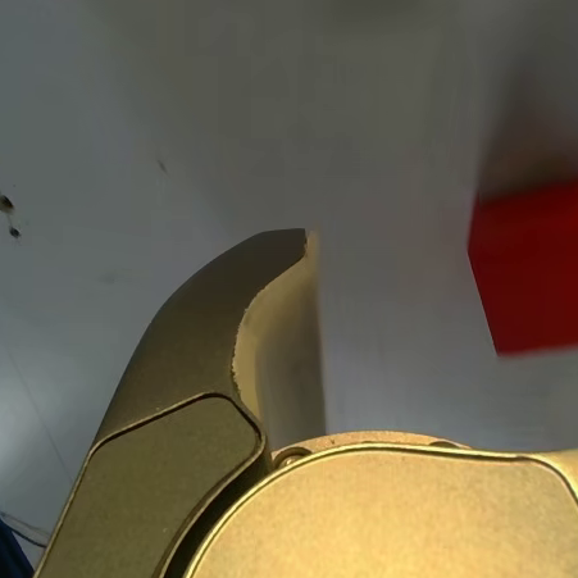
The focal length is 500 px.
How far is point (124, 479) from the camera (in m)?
0.065
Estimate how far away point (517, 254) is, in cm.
15.1
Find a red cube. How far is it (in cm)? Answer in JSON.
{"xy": [547, 249], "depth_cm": 14.8}
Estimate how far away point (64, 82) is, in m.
0.214
